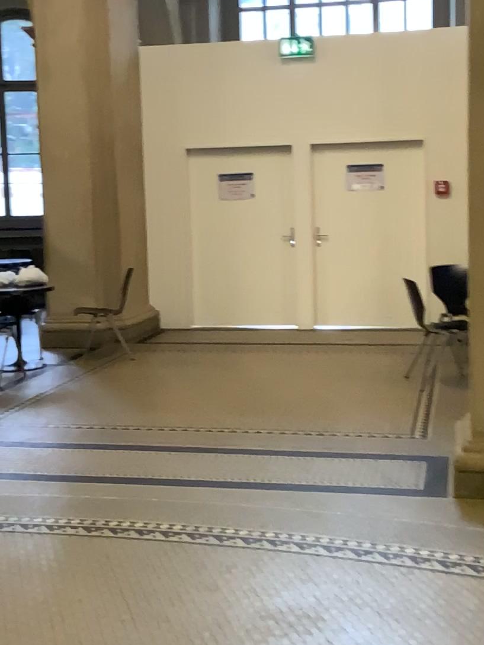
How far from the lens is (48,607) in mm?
3582

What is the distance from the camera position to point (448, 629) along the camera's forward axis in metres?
3.27

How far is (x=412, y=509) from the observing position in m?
4.45

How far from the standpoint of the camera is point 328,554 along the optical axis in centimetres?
395

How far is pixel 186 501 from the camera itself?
4.65m

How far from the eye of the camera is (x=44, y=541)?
13.9 ft

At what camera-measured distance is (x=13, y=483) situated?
4.96 m

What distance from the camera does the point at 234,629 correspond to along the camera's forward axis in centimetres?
333
